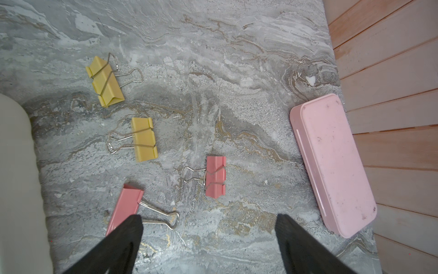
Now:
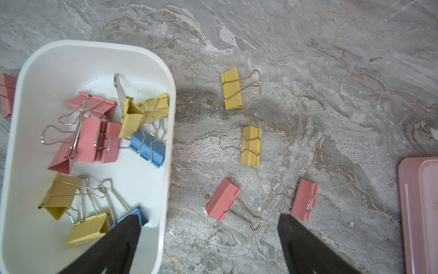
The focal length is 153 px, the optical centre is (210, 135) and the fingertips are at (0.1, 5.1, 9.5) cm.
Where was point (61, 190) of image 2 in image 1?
out of view
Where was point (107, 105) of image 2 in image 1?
out of view
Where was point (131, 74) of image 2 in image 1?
out of view
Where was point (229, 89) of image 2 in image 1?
[98, 83]
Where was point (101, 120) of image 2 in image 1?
out of view
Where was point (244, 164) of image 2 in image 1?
[142, 161]
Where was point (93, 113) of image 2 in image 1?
out of view
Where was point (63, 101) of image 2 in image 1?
out of view
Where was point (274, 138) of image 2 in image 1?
[170, 123]
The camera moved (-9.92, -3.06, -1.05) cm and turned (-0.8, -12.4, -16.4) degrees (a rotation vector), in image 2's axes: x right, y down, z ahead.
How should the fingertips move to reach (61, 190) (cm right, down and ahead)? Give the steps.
Same point in image 1: out of view, so can't triangulate
Depth: about 18.5 cm
Right of the camera: about -17.9 cm
Down from the camera: about 6.2 cm
From the fingertips = (right, down, depth) - fingertips = (-17.9, 6.2, 18.5) - (0.1, 5.1, 9.5) = (-18.0, 1.1, 9.0) cm
Between the fingers? no
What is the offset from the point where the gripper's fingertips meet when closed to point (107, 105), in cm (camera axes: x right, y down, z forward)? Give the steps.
Same point in image 1: out of view, so can't triangulate
Depth: about 21.0 cm
Right of the camera: about -14.0 cm
Down from the camera: about -3.7 cm
From the fingertips = (right, down, depth) - fingertips = (-14.0, -3.7, 21.0) - (0.1, 5.1, 9.5) = (-14.1, -8.8, 11.5) cm
Between the fingers? no
